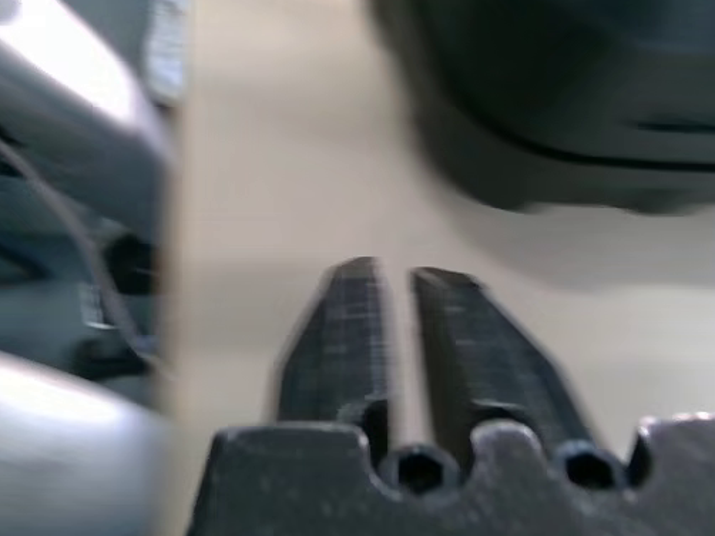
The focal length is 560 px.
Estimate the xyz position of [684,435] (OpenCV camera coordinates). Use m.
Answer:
(0.037, 0.019, 0.063)

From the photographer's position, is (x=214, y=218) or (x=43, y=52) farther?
(x=43, y=52)

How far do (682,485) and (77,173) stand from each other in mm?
434

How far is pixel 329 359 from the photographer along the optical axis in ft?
0.24

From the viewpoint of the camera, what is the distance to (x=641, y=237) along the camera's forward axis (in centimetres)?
17.4

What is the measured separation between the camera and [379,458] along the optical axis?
6.7cm

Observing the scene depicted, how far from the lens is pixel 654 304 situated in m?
0.17

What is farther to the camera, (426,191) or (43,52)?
(43,52)

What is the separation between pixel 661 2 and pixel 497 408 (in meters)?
0.10

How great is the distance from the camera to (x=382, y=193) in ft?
0.55

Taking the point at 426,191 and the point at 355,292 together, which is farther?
the point at 426,191

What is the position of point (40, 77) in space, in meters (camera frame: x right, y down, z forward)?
(-0.193, -0.116, 0.338)

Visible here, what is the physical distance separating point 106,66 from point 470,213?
324mm

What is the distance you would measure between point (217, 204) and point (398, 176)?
5.5 centimetres

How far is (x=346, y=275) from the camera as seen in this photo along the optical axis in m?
0.09

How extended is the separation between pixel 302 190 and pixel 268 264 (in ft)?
0.09

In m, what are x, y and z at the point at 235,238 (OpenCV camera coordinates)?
(-0.033, -0.008, 0.150)

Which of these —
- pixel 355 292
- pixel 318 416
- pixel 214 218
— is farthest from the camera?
pixel 214 218

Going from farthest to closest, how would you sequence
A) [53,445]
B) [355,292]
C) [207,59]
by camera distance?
[53,445] → [207,59] → [355,292]

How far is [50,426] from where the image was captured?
0.30 metres

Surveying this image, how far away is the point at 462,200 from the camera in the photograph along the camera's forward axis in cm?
16.8

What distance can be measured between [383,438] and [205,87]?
5.73 inches

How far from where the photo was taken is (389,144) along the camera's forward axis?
0.18 meters
